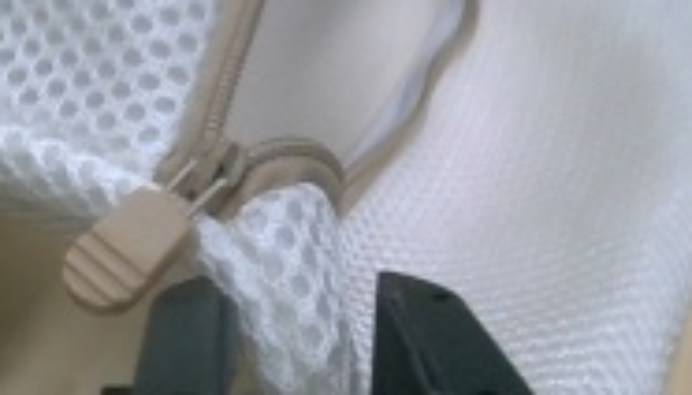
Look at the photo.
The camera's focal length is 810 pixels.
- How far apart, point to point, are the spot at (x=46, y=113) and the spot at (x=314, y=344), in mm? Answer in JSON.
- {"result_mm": 50}
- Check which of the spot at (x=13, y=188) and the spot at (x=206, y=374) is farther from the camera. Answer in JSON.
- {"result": "spot at (x=13, y=188)"}
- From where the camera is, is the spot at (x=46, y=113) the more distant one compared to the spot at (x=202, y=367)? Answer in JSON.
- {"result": true}
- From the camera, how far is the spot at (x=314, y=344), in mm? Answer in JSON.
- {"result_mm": 95}
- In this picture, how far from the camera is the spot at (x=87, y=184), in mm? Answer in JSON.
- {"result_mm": 102}
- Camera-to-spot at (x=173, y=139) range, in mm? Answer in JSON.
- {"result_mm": 106}
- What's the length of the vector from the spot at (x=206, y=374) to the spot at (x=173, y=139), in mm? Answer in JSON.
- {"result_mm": 38}
